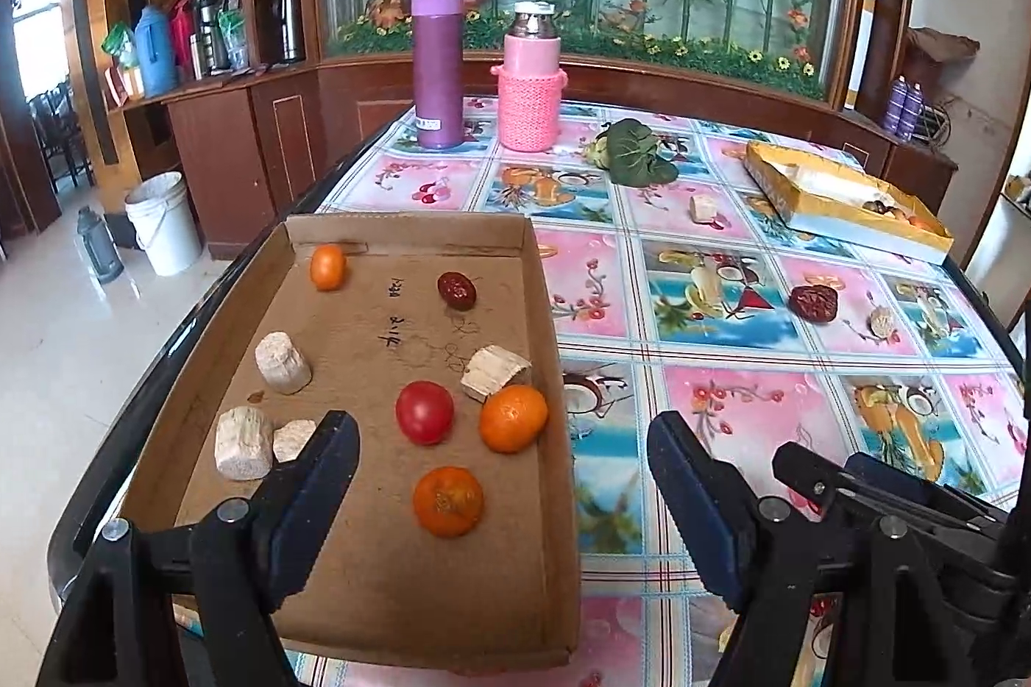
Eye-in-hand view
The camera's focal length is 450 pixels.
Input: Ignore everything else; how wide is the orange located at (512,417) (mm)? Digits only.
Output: 32
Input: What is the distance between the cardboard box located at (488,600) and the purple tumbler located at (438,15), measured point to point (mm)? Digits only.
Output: 546
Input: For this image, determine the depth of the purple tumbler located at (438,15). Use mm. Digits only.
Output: 453
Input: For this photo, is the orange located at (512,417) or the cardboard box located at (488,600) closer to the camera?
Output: cardboard box
